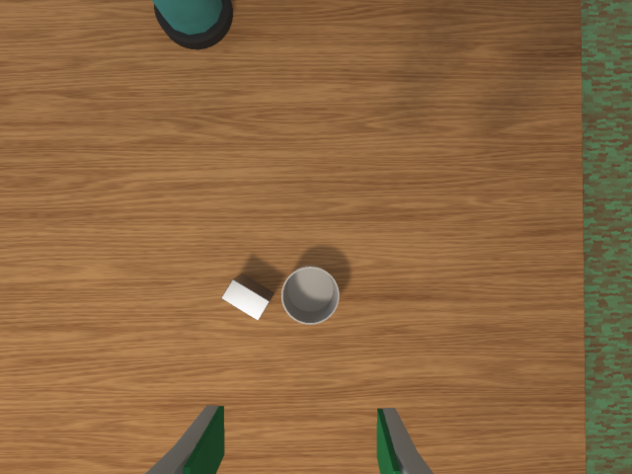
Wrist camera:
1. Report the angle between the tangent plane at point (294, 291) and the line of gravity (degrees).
about 89°
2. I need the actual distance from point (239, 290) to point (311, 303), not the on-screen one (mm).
about 100 mm
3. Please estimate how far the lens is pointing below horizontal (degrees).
about 89°
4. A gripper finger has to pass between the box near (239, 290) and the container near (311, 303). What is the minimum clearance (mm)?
about 12 mm
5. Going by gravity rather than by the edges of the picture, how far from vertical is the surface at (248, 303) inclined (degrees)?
about 90°
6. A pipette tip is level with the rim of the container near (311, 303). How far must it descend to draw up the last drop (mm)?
about 50 mm
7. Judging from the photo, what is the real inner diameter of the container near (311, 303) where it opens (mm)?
about 61 mm
